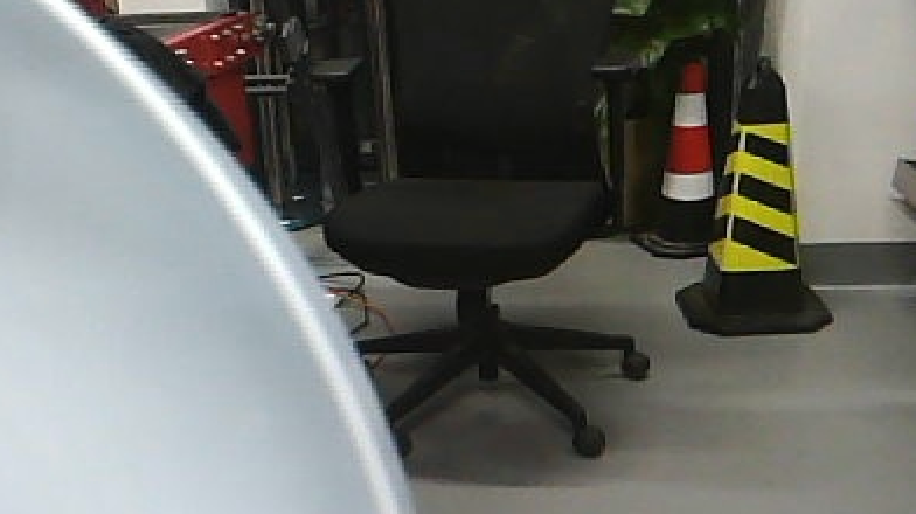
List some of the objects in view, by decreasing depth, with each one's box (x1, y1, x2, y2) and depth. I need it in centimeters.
1. red white traffic cone: [636, 61, 715, 257], 341.2 cm
2. yellow black striped cone: [678, 58, 832, 336], 287.5 cm

